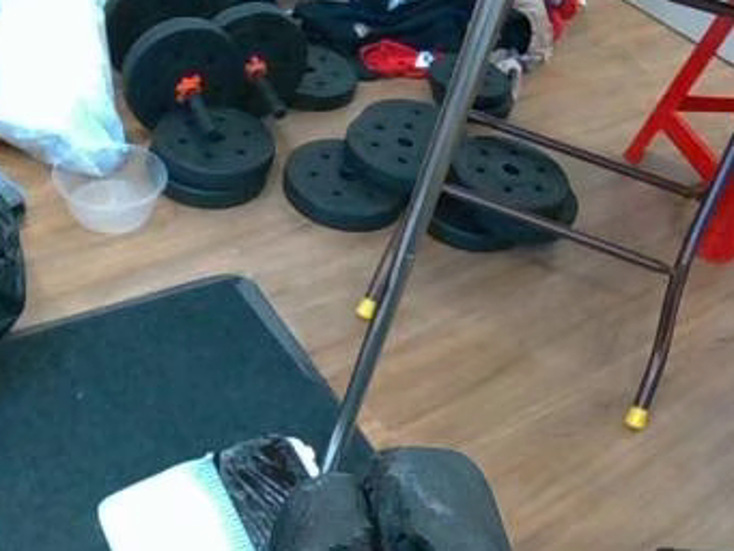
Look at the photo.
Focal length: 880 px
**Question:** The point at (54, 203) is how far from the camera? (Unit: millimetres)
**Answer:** 1353

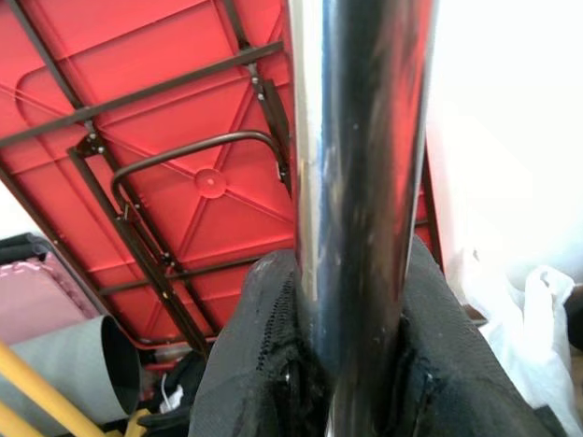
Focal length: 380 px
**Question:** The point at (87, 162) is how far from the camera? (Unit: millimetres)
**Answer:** 782

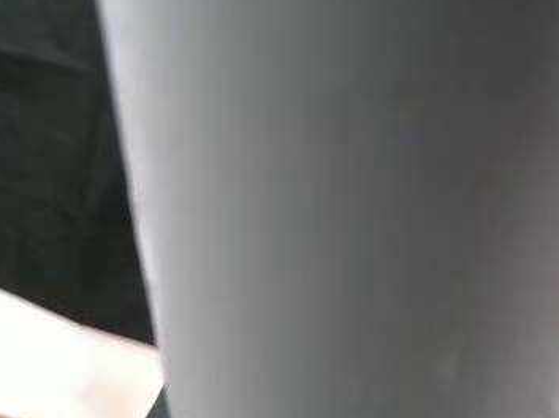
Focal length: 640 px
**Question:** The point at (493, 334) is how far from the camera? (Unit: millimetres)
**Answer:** 72

